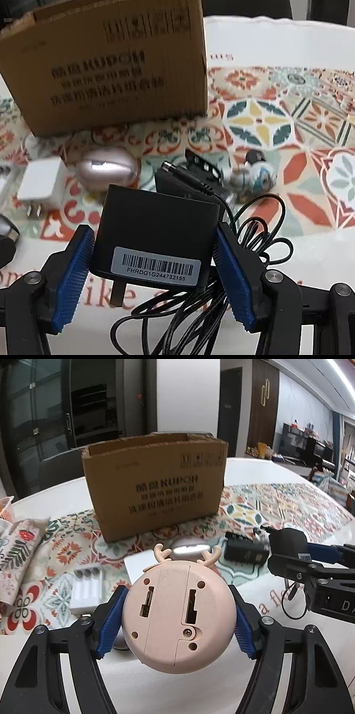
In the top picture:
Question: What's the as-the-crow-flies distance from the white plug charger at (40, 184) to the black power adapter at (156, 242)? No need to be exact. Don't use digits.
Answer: seventeen centimetres

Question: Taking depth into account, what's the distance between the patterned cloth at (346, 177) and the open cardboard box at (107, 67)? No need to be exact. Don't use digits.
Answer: twenty-seven centimetres

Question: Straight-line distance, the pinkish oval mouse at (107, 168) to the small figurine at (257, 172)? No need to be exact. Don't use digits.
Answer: thirteen centimetres

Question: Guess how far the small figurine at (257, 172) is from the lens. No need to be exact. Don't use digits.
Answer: twenty centimetres

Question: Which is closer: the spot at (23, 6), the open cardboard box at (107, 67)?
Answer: the open cardboard box at (107, 67)

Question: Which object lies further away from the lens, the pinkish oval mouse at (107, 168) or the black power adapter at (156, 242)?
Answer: the pinkish oval mouse

